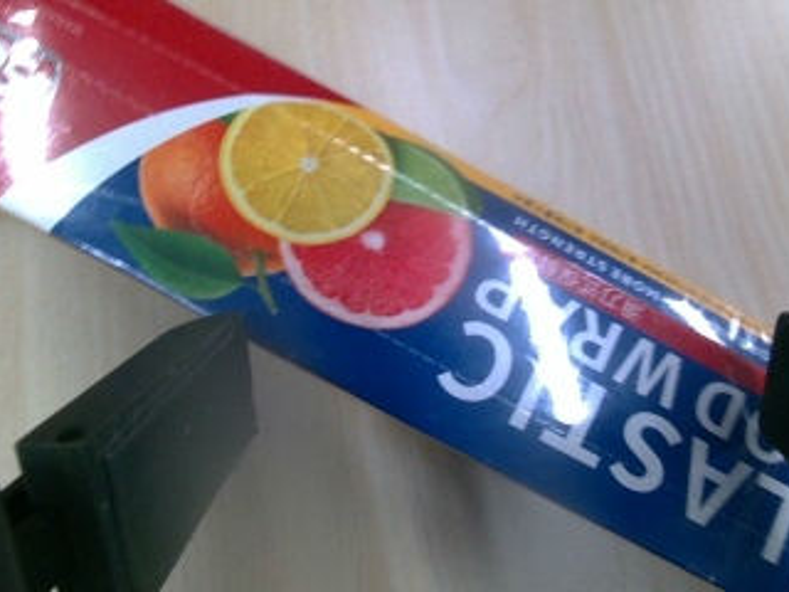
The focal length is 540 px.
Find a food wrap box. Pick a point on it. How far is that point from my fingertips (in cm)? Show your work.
Where the fingertips would meet: at (499, 337), depth ≈ 11.2 cm
Food wrap box: at (134, 131), depth ≈ 9.4 cm
Ahead = object depth − fingertip depth = 9.4 − 11.2 = -1.8 cm
Right of the fingertips ≈ -6.6 cm
Down from the fingertips ≈ -3.8 cm
Distance = √(ahead² + right² + down²) = √((-1.8)² + (-6.6)² + (-3.8)²) = 7.8 cm
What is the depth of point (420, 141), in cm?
10.2
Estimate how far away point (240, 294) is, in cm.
8.5
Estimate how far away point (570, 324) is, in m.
0.10
